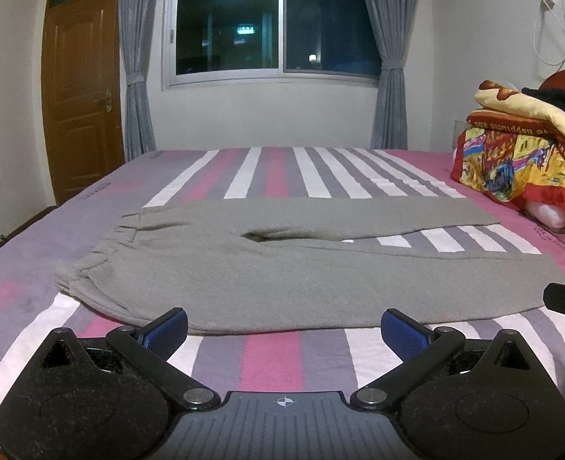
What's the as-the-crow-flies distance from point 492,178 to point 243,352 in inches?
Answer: 37.2
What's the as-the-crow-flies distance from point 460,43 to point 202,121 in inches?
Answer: 79.3
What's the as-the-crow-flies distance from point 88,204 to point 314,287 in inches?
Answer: 26.4
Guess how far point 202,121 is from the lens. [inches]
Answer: 77.8
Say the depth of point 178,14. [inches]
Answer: 65.4
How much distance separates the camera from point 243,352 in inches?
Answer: 10.3
